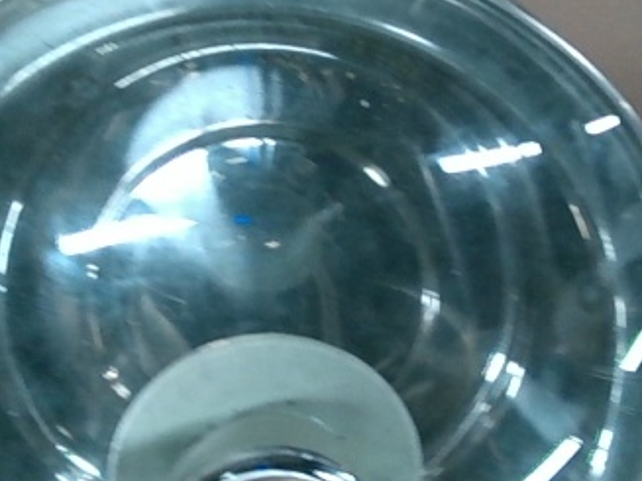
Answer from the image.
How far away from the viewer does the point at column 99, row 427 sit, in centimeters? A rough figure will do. Approximately 26 centimetres.
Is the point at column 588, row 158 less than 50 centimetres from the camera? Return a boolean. True
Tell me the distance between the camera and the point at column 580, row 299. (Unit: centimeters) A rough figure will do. Approximately 23 centimetres.
